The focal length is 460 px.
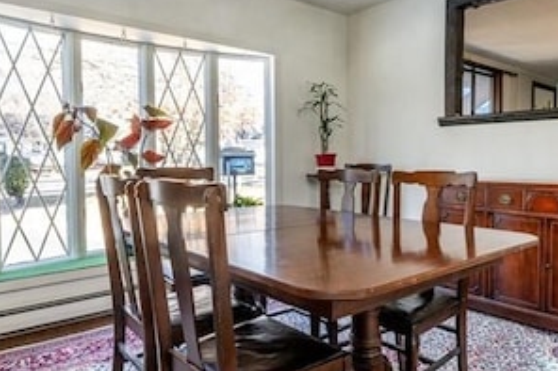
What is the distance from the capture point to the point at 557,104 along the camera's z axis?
2906 millimetres

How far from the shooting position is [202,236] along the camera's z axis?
1824 millimetres

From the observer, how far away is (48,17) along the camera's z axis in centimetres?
309

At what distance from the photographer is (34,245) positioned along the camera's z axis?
3260 mm

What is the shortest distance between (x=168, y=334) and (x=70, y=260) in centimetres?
222

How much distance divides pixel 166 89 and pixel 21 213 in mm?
1338

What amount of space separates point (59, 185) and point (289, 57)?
210cm

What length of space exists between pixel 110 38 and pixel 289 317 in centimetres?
236

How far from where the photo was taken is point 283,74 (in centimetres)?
405

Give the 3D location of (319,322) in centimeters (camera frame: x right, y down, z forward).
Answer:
(22, 68, 226)

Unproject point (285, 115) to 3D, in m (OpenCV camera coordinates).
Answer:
(0.09, -0.62, 4.08)

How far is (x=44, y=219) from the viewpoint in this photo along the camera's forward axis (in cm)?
329

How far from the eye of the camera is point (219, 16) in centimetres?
364

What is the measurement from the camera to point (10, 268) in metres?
3.14

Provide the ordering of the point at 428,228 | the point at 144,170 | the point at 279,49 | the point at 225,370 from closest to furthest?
1. the point at 225,370
2. the point at 428,228
3. the point at 144,170
4. the point at 279,49

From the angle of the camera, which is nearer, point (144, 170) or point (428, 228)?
point (428, 228)

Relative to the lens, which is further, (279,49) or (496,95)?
(279,49)

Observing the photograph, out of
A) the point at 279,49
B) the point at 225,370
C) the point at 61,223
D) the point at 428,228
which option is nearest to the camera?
the point at 225,370

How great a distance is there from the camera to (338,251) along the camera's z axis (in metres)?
1.53

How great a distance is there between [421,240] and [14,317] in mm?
2485

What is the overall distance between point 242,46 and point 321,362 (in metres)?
2.96

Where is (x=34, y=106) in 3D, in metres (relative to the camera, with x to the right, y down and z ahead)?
(-1.58, -0.53, 3.21)

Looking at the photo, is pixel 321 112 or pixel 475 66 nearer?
pixel 475 66
